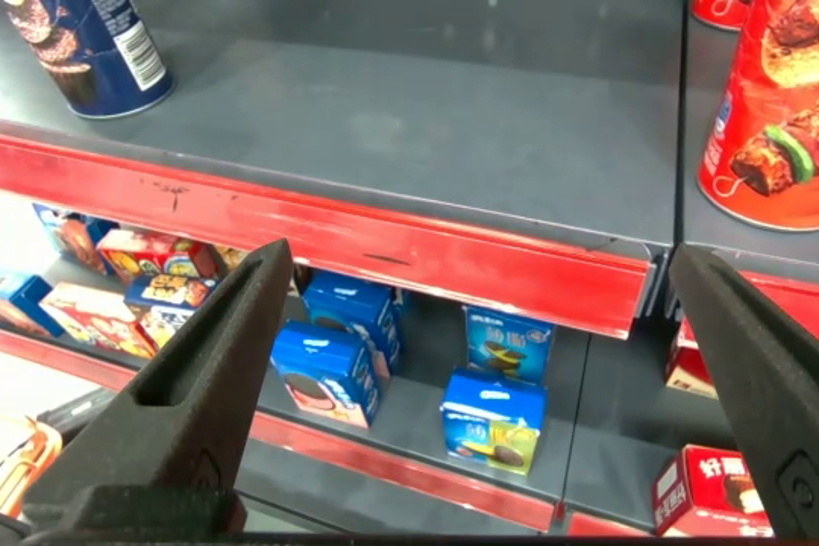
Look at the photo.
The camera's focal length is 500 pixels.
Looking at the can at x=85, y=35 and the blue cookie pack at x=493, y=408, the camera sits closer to the can.
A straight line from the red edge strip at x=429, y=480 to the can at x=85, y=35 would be 54.3 cm long.
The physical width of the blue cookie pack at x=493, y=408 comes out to 9.9 cm.
